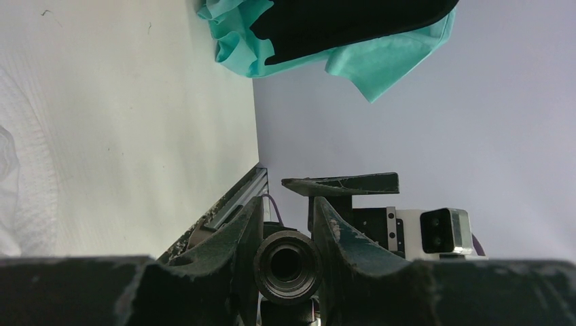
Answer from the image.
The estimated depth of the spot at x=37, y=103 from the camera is 25.1 cm.
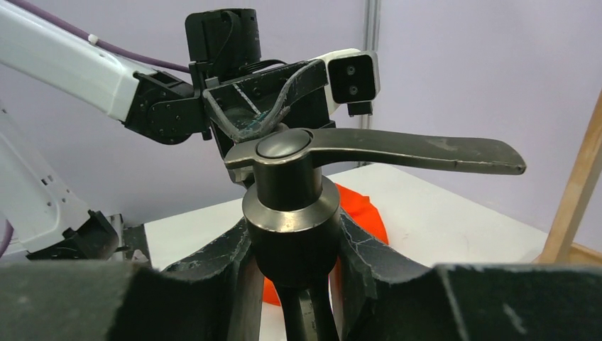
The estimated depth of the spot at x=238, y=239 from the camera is 9.9 cm.
